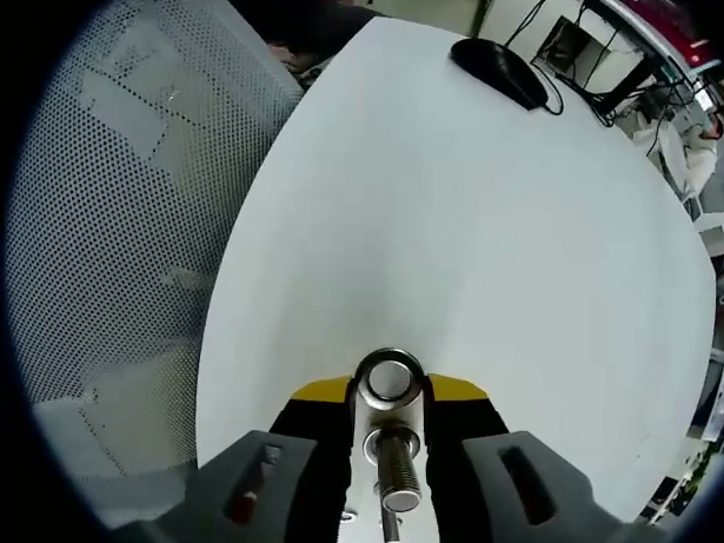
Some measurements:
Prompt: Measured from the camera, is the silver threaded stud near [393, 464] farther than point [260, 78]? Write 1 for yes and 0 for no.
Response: 0

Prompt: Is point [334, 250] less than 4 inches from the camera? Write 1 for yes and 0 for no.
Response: 0

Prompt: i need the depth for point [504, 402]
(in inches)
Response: Depth: 5.7 inches.

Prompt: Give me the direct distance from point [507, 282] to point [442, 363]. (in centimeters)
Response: I get 7.4 centimeters.

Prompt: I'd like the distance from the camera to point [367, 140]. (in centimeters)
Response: It's about 17.1 centimeters away.

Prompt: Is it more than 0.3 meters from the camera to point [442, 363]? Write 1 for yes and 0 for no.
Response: 0

